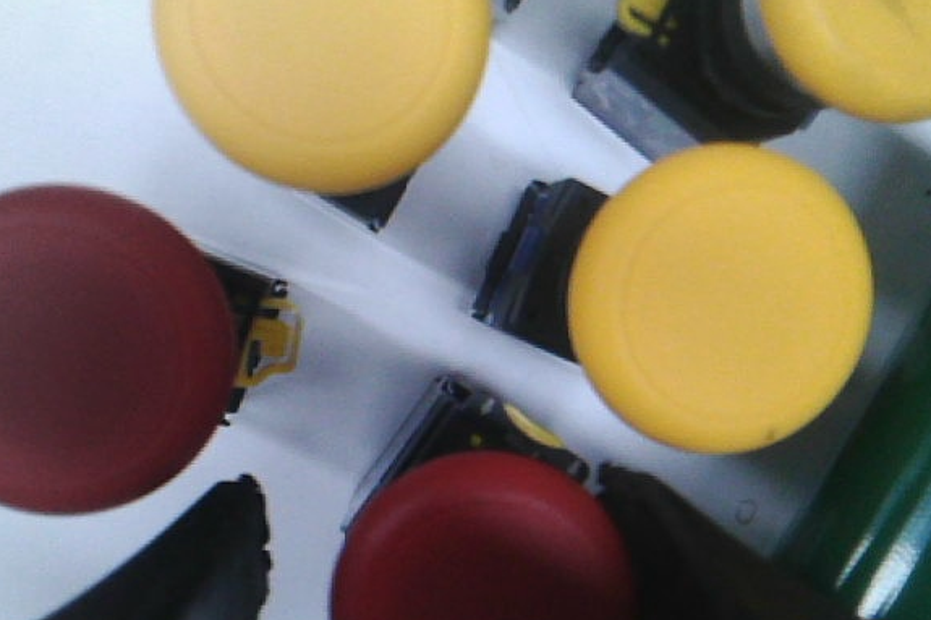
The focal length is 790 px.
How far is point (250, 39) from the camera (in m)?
0.088
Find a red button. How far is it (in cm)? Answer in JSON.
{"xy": [70, 332], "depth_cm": 8.9}
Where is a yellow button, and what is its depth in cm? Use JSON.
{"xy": [721, 288], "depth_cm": 9.7}
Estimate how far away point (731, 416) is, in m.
0.099
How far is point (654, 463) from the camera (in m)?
0.178
